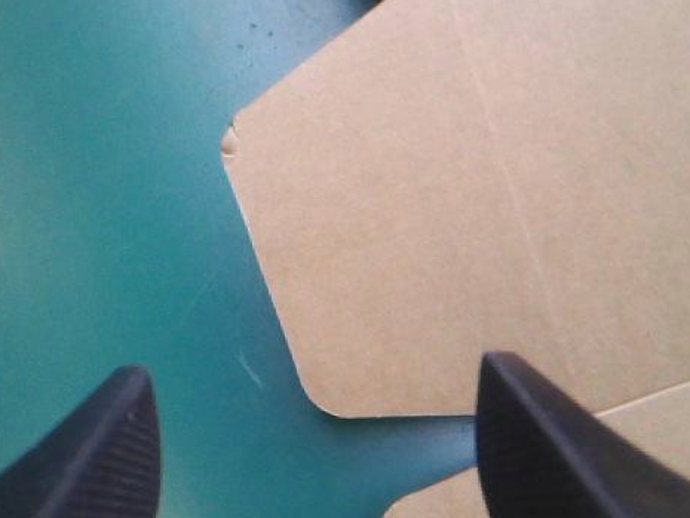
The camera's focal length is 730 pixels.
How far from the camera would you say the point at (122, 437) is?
9.9 centimeters

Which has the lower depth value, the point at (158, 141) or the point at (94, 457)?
the point at (94, 457)

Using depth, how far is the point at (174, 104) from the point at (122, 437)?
29.1 centimeters

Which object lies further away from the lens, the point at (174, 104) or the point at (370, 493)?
the point at (174, 104)

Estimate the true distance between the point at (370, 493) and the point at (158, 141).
19.3 centimeters

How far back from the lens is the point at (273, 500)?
31.5 centimeters

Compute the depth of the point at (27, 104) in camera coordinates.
37.1 centimeters

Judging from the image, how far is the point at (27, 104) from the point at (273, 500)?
23.3 centimeters

